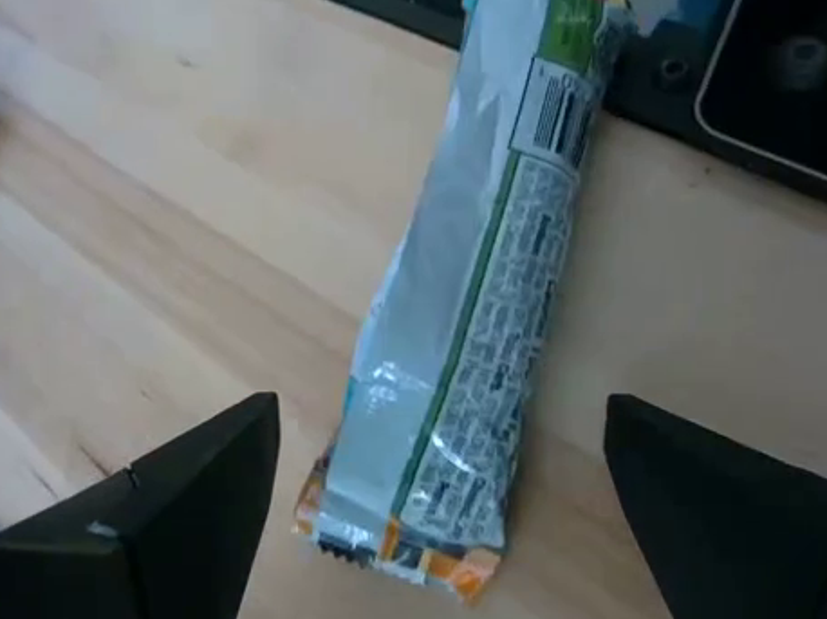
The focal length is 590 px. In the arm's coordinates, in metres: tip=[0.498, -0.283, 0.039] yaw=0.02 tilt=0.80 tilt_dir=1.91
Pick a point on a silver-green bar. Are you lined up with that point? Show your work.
Silver-green bar: pixel (486, 329)
Where the gripper would land if lowered straight down: (443, 418)
Offset right in the picture ~ 0.011 m
Offset up in the picture ~ 0.011 m
Picture right, in the arm's axes = (cos(yaw), sin(yaw)) = (cos(0.02), sin(0.02)) = (1.000, 0.020)
Picture up, in the arm's axes = (-sin(yaw), cos(yaw)) = (-0.020, 1.000)
Move = offset right * picture right + offset up * picture up = 0.011 * (1.000, 0.020) + 0.011 * (-0.020, 1.000) = (0.011, 0.011) m
Goal = tip + move = (0.498, -0.283) + (0.011, 0.011) = (0.509, -0.272) m
Length of the move = sqrt(0.011**2 + 0.011**2) = 0.016 m
Lined up (within 0.02 m)? 0.016 < 0.02, so yes
